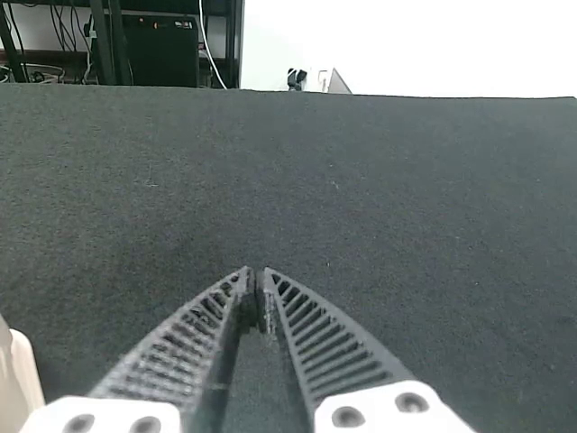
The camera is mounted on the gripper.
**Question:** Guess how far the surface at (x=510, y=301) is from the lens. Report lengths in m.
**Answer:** About 0.301 meters

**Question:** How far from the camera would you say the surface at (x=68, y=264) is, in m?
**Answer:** About 0.289 meters

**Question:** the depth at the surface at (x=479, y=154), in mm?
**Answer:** About 442 millimeters

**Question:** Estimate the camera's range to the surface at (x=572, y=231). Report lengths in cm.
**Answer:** About 36.6 centimeters

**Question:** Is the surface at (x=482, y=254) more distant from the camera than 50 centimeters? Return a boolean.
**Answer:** False

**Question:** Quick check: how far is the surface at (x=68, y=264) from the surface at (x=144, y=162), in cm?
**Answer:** About 12.2 centimeters

